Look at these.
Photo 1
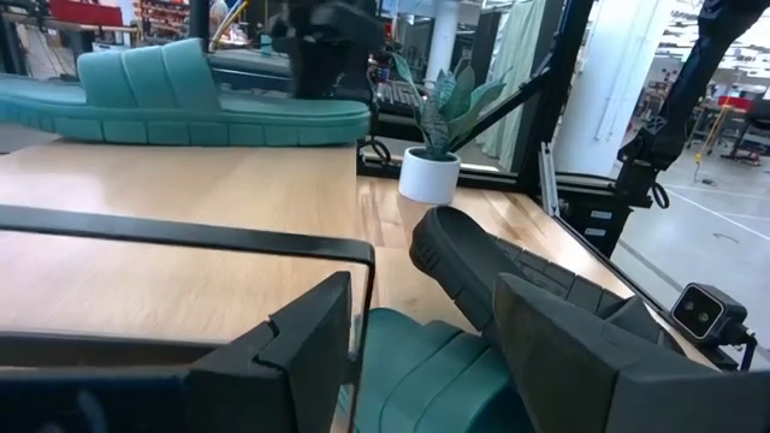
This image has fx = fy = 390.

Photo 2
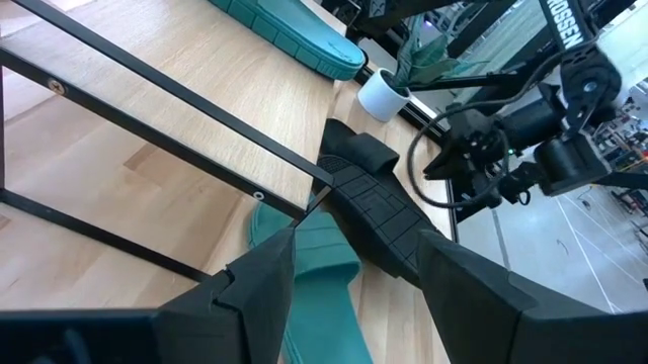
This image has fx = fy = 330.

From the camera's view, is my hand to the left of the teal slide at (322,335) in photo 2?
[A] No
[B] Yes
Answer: [A] No
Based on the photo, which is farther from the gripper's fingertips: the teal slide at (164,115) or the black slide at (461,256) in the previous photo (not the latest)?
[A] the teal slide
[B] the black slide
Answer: [A] the teal slide
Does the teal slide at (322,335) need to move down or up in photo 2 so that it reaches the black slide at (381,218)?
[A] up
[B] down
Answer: [A] up
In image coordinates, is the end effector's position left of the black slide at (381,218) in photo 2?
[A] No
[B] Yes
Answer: [B] Yes
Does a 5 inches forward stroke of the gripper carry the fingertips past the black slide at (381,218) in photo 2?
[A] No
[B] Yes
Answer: [A] No
